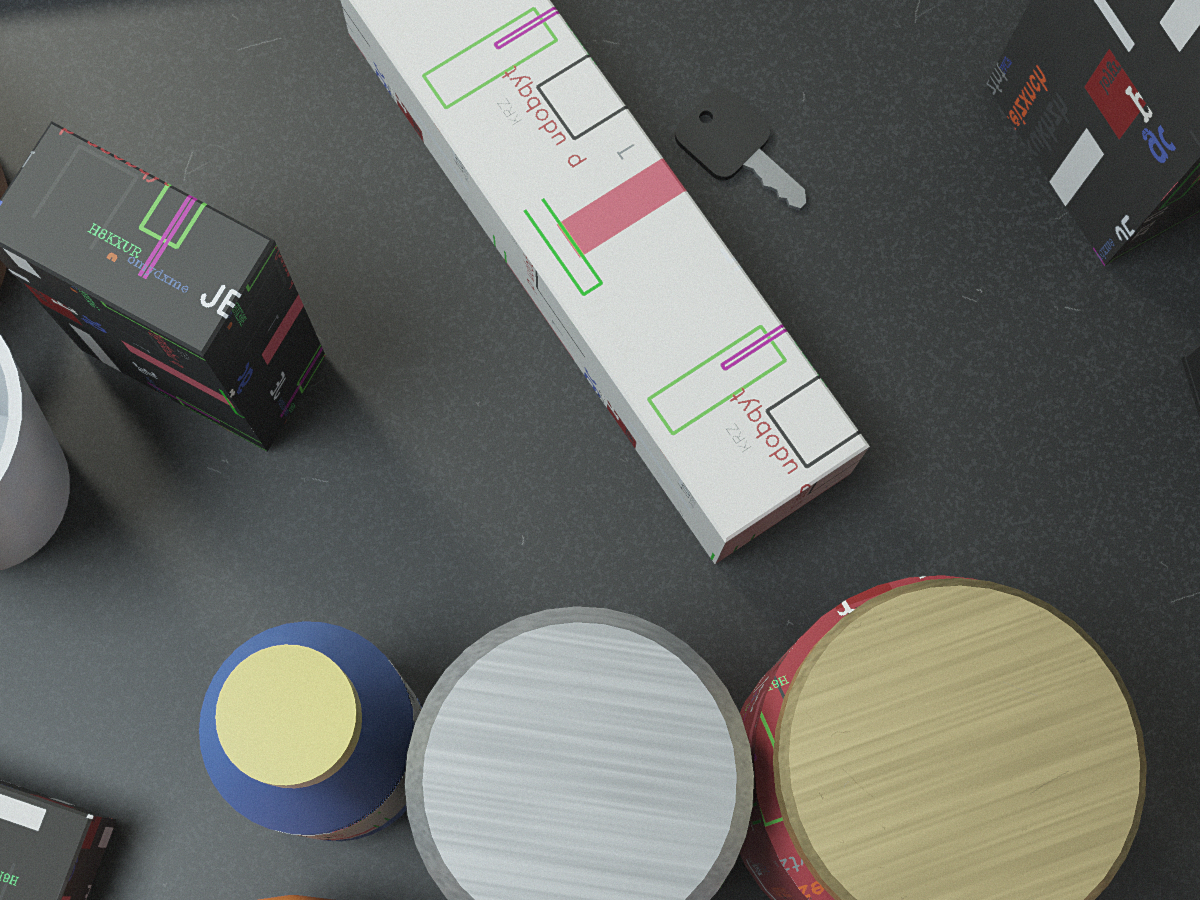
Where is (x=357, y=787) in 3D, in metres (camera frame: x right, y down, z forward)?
(-0.054, 0.076, 0.431)

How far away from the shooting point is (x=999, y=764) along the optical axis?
407 millimetres

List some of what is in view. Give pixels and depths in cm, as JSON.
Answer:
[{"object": "jar", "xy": [942, 752], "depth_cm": 40.8}, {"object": "bottle", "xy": [310, 732], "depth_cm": 41.1}]

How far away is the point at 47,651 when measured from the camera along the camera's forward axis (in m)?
0.517

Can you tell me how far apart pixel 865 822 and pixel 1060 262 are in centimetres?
20.8

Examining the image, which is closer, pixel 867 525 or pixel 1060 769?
pixel 1060 769

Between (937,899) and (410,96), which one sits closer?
(937,899)

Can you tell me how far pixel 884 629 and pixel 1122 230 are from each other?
16.9cm

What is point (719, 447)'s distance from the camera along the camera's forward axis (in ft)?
1.628

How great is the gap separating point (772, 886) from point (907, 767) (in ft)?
0.255

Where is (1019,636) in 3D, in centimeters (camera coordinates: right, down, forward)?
(9.0, 4.0, 41.3)

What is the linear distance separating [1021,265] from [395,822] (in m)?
0.233

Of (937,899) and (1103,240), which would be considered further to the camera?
(1103,240)

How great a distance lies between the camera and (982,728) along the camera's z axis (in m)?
0.409

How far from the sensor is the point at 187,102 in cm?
55.2

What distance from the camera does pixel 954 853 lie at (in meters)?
0.403

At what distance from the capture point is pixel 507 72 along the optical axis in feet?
1.700

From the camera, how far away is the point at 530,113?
0.516 meters
